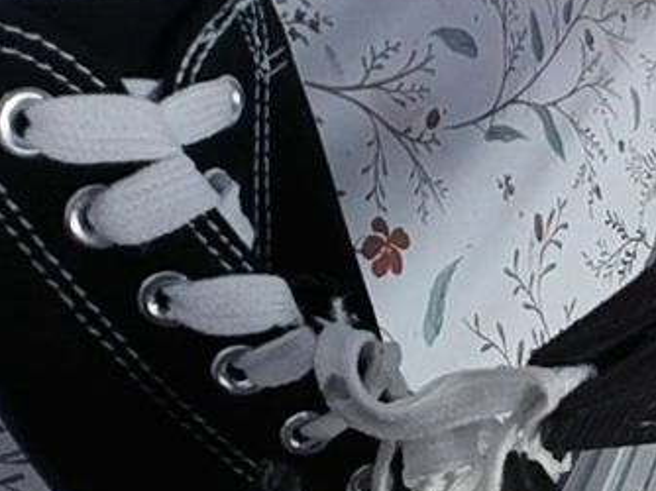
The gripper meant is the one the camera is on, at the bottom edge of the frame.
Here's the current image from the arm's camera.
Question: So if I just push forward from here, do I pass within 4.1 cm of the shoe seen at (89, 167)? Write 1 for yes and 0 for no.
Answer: 0

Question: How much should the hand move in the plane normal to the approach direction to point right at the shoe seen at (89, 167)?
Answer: 4.5 cm left, 4.7 cm up

